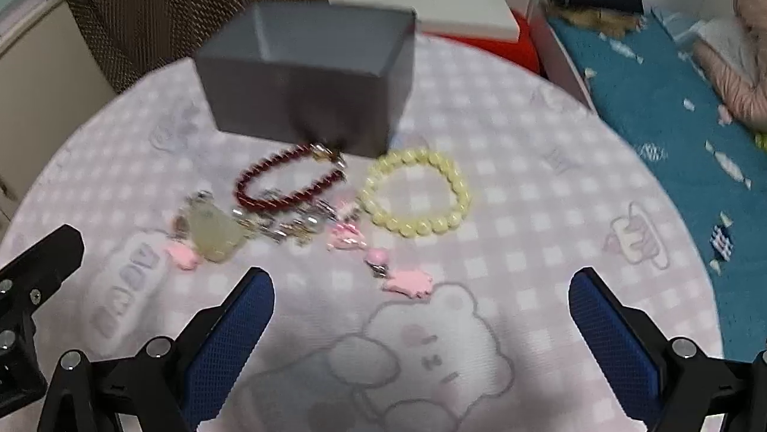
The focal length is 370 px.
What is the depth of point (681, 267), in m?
0.195
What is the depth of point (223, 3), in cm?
54.5
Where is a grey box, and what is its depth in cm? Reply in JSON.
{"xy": [294, 72], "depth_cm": 20.1}
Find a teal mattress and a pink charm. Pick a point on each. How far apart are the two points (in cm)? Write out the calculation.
Teal mattress: at (716, 182), depth ≈ 64.5 cm
Pink charm: at (413, 284), depth ≈ 18.3 cm
Difference across the image ≈ 68.8 cm
Depth difference = 64.5 − 18.3 = 46.2 cm
Total distance = √(difference across the image² + depth difference²) = √(68.8² + 46.2²) = 82.9 cm
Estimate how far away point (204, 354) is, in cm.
6.5
